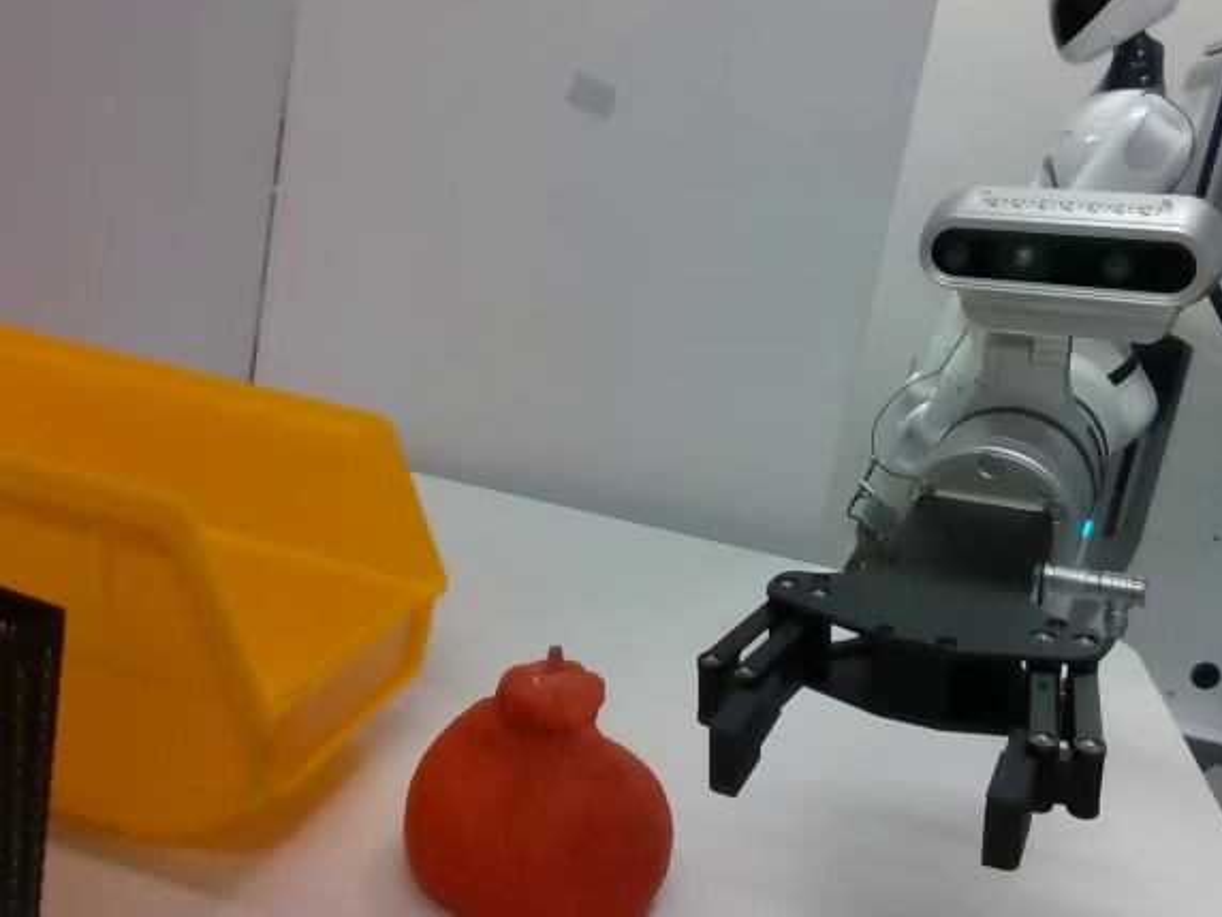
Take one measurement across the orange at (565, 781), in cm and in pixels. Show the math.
Physical size ≈ 7.9 cm
Endpoints: (411, 781), (659, 781)
Size in pixels = 659 - 411 = 248 px
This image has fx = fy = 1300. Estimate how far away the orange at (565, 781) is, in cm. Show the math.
Depth = focal length · physical size / size in pixels = 1300 · 7.9 / 248 = 41.4 cm
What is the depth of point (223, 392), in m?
0.522
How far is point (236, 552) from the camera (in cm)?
52.5
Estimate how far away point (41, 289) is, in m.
0.653
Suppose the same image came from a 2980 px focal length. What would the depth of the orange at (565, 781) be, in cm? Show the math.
Depth = focal length · physical size / size in pixels = 2980 · 7.9 / 248 = 94.9 cm
